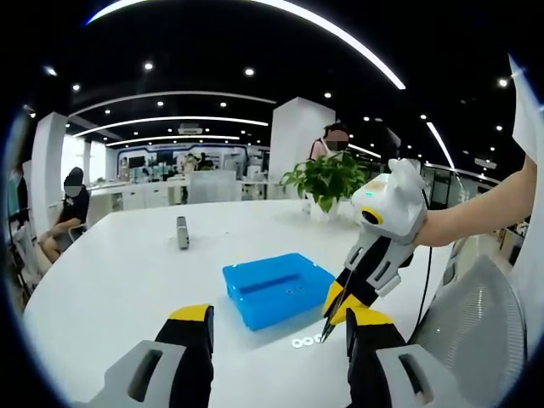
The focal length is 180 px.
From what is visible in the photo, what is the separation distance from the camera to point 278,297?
0.31 metres

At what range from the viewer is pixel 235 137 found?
4755mm

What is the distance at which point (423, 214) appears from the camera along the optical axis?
0.513ft

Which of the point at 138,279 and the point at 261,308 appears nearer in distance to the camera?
the point at 261,308

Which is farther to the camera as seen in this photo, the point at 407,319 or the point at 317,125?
the point at 317,125

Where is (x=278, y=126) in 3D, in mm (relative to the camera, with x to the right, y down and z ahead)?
(-73, -1986, 3385)

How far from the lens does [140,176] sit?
3.84m

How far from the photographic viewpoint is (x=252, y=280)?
0.33m

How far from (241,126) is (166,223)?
4.93 metres

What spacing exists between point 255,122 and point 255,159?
43.00 inches

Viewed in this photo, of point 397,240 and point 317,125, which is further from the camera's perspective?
point 317,125

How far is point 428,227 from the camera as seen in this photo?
0.16 m

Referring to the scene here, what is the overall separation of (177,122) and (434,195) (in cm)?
771.3

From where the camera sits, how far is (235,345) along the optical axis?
198 mm

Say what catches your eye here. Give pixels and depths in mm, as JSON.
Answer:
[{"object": "washers", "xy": [302, 342], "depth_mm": 212}, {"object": "tweezers", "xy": [327, 329], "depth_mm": 204}, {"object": "container", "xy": [276, 290], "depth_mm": 329}, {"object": "potted plant", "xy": [327, 180], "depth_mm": 683}]

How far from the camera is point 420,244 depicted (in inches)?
6.49

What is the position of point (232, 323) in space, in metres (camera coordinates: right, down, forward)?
(-0.076, 0.159, 0.238)

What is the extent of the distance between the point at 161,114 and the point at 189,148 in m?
1.42
